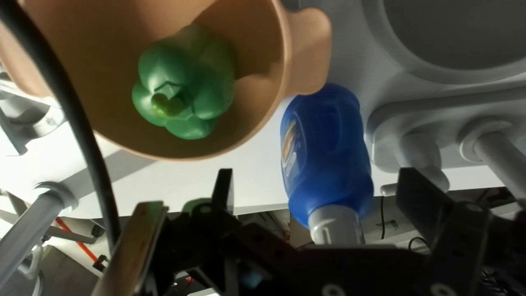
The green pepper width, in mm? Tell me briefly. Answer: About 45mm, judging by the image.
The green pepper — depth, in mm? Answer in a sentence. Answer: That's 134mm.
